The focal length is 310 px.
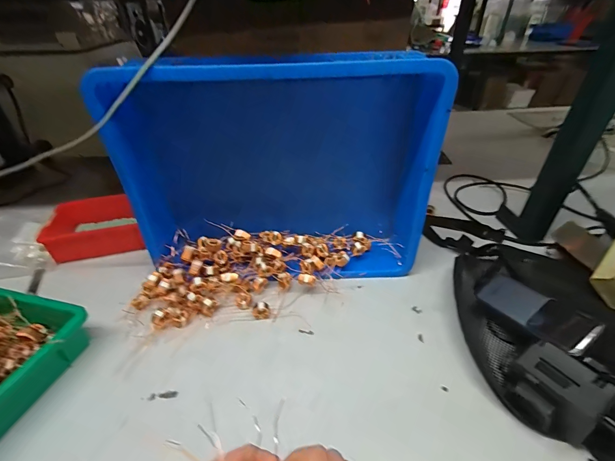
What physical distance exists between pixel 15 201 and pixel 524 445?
111.4 cm

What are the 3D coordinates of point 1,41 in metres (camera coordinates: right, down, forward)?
(-0.722, -0.447, 0.719)

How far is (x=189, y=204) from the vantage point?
50.9cm

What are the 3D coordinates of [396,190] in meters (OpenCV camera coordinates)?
(0.149, -0.067, 0.515)

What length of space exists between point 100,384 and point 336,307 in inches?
12.78

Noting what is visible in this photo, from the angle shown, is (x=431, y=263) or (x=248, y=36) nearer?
(x=431, y=263)

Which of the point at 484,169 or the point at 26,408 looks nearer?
the point at 26,408

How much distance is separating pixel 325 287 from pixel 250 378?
6.80 inches

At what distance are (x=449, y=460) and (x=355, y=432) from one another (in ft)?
0.320

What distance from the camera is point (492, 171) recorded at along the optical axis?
4.087 ft

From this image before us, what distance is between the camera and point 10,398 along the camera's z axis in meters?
0.323

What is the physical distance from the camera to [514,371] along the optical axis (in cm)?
33.1

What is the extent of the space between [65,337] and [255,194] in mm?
334

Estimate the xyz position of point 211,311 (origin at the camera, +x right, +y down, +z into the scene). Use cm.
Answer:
(-14.6, 12.2, 46.4)

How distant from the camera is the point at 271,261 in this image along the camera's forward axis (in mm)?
508

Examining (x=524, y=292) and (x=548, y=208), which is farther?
(x=548, y=208)

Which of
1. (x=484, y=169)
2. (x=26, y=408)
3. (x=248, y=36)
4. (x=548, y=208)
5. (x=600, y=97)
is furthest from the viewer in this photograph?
(x=484, y=169)

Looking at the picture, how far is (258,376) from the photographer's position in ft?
1.287

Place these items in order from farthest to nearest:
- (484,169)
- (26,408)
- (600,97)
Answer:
1. (484,169)
2. (600,97)
3. (26,408)

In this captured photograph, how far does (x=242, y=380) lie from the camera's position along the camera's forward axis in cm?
38.9

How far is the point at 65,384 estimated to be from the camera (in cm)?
38.6

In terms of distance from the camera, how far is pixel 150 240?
47.9 centimetres

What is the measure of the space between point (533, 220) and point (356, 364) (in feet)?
1.371
